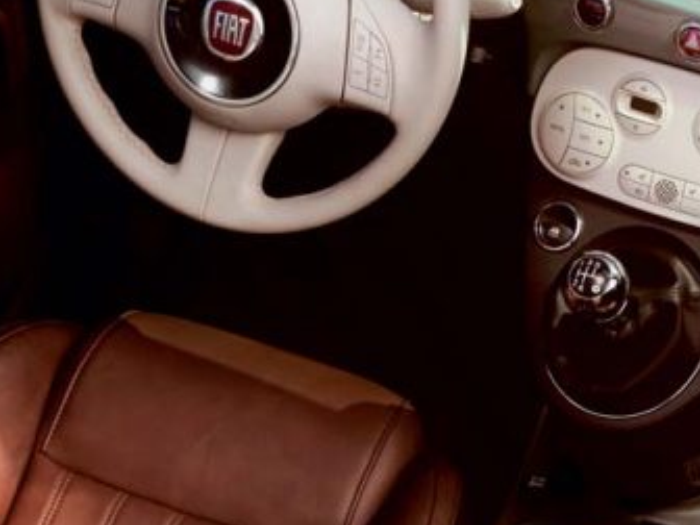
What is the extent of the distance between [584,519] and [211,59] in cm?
88

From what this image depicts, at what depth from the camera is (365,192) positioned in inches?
103

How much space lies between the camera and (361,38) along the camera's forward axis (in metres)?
2.57

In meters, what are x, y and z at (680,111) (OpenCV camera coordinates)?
(0.41, -0.19, 2.75)

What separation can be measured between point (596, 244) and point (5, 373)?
0.76 meters

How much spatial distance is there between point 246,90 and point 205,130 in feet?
0.32

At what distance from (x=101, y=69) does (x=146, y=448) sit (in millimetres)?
588

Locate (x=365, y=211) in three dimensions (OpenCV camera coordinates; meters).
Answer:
(0.03, -0.08, 3.30)

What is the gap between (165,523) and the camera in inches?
104

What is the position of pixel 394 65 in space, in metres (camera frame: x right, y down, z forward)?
(0.05, -0.23, 2.58)

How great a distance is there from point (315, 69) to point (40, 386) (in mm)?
494

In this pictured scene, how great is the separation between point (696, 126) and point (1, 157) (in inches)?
35.1

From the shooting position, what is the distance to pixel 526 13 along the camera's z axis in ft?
9.27

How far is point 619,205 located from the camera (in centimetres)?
282

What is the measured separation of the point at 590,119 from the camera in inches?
109

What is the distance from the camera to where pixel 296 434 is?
2.64 meters

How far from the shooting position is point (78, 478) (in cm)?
265

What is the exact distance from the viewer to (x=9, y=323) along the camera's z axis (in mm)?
2800
